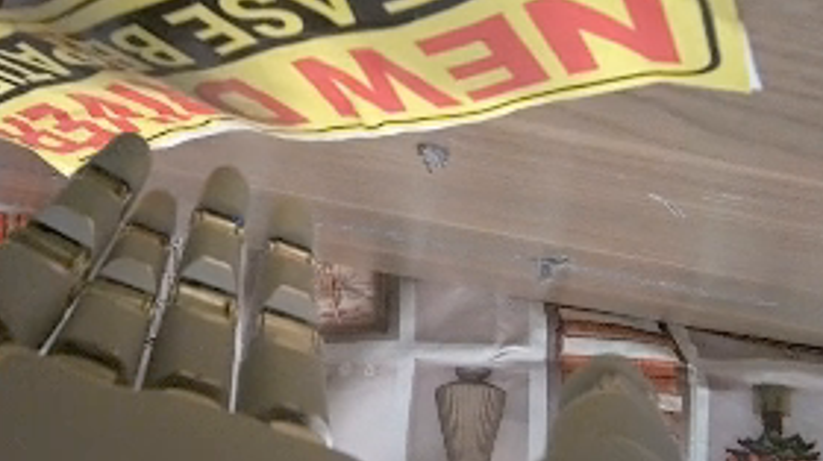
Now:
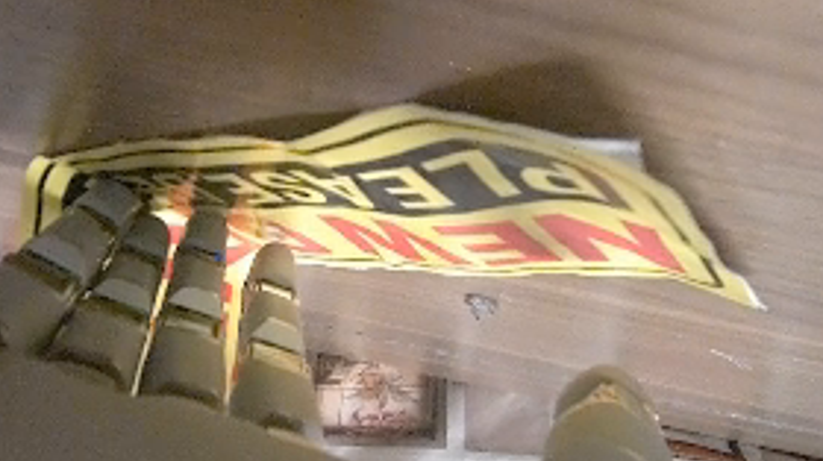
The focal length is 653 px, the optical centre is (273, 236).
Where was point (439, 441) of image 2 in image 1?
[391, 334]
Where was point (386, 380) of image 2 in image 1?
[341, 279]
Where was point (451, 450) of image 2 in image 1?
[402, 342]
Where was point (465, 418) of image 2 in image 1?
[416, 312]
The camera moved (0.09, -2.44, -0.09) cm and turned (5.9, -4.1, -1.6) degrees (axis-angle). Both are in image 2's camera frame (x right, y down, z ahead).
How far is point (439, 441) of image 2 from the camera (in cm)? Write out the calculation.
Same point in image 1: (391, 334)
Lens distortion: small, but non-square pixels can throw off triangulation
Depth by eye ≈ 68.6 cm
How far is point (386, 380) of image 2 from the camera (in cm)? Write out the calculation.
Same point in image 1: (341, 279)
Lens distortion: small, but non-square pixels can throw off triangulation
Depth by eye ≈ 70.8 cm
